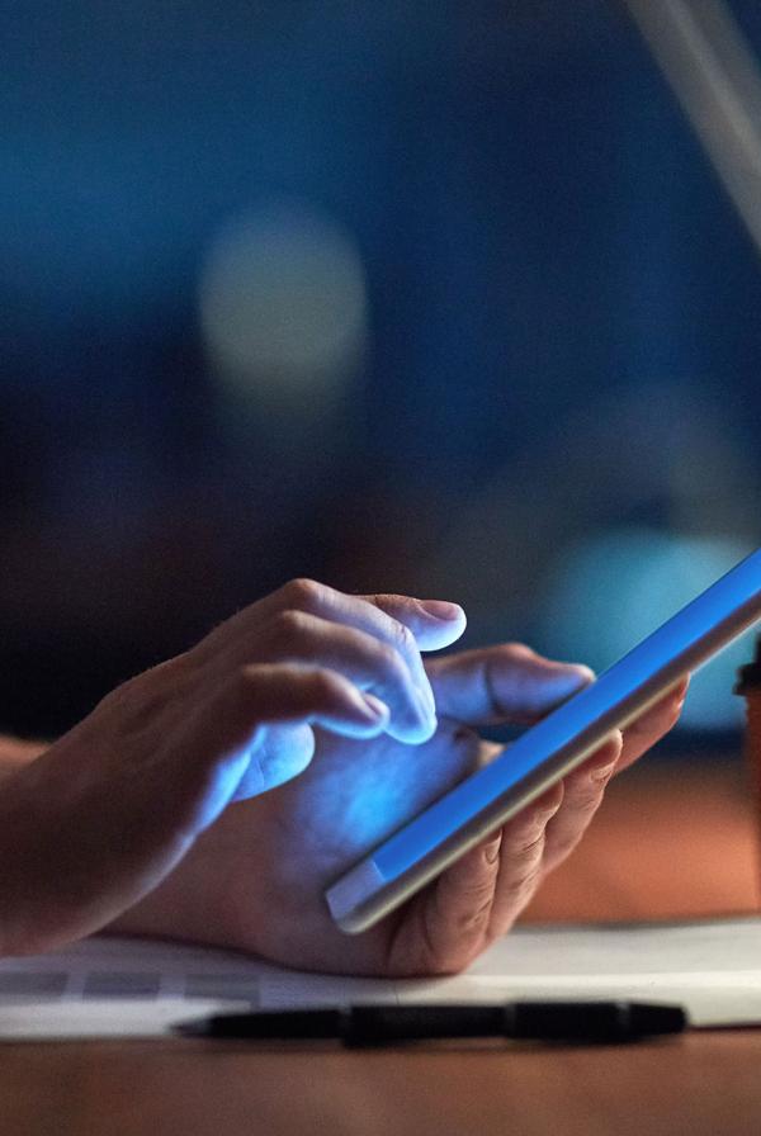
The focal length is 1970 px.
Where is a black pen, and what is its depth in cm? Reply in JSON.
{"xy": [452, 1021], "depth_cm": 53.6}
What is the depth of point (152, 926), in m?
0.66
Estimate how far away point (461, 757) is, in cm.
61.2
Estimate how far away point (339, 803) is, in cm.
62.3
